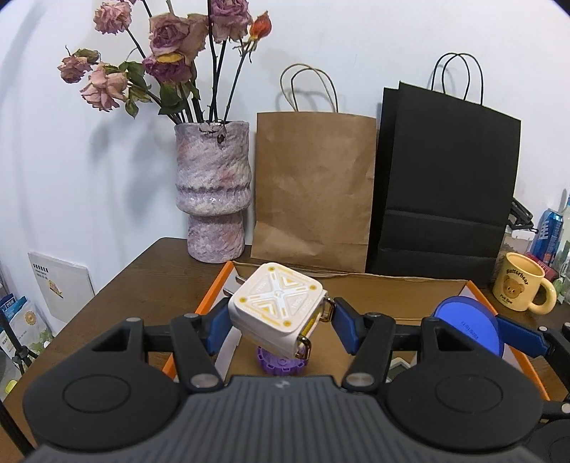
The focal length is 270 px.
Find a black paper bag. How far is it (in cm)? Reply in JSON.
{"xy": [448, 155], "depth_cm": 34.5}
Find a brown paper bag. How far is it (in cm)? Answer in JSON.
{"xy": [313, 160], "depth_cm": 42.6}
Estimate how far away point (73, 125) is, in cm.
49.9
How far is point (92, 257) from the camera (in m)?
0.654
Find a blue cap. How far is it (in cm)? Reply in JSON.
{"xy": [466, 314], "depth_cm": 15.2}
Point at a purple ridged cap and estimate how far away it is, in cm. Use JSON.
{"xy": [274, 365], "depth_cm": 24.0}
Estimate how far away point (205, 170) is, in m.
0.384
